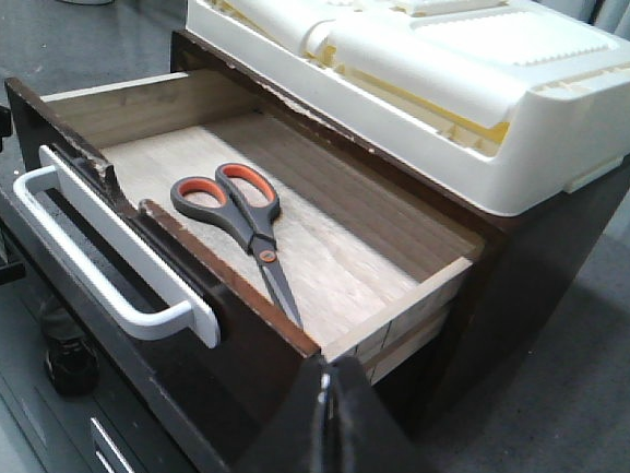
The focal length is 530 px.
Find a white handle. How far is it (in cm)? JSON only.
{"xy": [188, 310], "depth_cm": 27.5}
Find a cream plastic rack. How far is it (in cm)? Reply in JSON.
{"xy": [510, 101], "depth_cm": 28.3}
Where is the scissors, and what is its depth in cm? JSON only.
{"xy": [246, 221], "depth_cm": 38.9}
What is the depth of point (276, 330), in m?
0.235
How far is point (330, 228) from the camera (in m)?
0.413
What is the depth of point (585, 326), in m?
0.585
